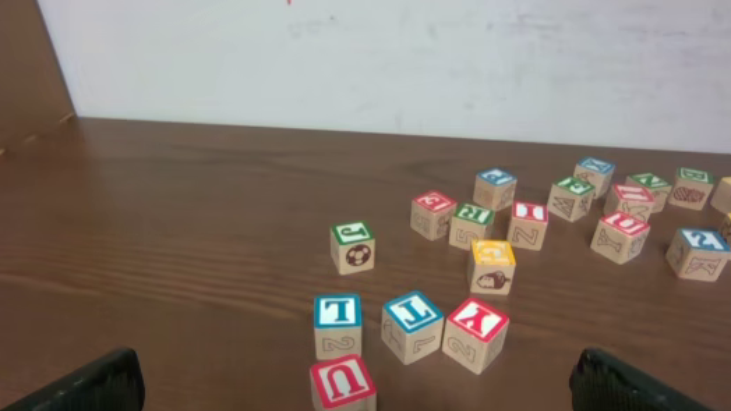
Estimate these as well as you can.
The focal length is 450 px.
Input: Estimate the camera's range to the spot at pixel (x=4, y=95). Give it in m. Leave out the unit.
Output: 0.573
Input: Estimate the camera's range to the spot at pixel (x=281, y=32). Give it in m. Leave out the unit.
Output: 0.582
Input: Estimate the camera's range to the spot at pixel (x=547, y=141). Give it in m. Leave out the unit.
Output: 0.602
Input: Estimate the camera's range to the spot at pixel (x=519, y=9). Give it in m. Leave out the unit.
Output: 0.530
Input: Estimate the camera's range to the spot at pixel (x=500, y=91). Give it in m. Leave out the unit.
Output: 0.580
